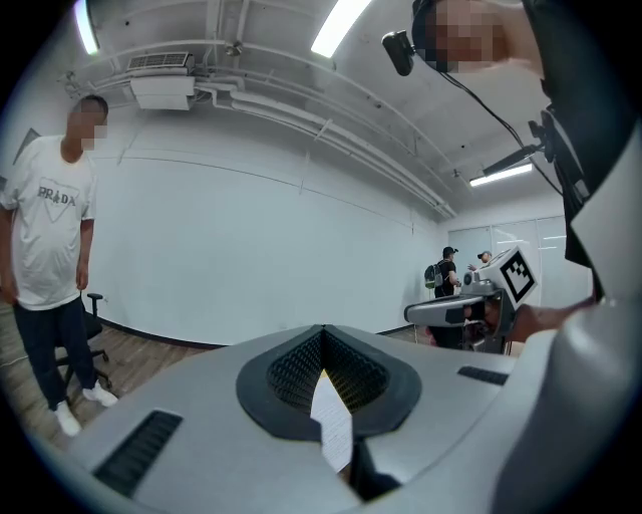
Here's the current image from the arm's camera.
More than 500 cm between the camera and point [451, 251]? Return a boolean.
False
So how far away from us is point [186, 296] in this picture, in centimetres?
It's about 130.0 cm away.
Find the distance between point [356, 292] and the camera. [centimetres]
224.3 cm or so.
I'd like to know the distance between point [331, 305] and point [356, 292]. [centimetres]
Straight line: 45.8 cm.
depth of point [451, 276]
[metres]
The camera is 2.139 m from point [451, 276].
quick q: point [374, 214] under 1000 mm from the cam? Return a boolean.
False
